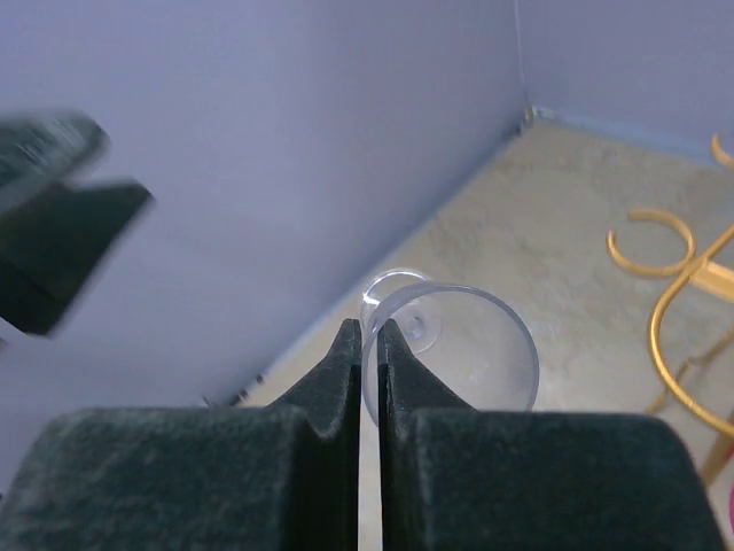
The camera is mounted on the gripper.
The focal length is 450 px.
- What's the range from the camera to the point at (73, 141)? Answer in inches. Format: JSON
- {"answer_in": 5.8}
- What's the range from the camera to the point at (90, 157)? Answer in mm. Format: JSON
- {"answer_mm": 148}
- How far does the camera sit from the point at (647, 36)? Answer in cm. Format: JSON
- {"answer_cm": 58.6}
